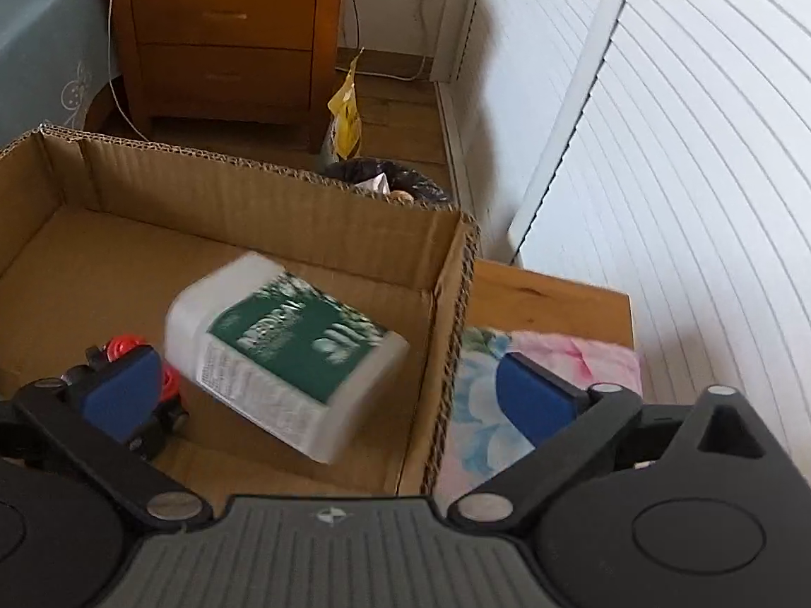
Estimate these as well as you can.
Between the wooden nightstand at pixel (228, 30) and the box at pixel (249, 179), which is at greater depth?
the wooden nightstand

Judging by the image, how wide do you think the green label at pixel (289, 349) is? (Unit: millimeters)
54 millimeters

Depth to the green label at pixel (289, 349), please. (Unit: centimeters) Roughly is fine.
20 centimeters

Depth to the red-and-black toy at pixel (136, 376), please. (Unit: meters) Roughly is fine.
0.11 meters

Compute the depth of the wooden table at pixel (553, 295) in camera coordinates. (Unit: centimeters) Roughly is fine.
30 centimeters

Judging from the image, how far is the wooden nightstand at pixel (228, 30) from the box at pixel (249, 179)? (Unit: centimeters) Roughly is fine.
83 centimeters

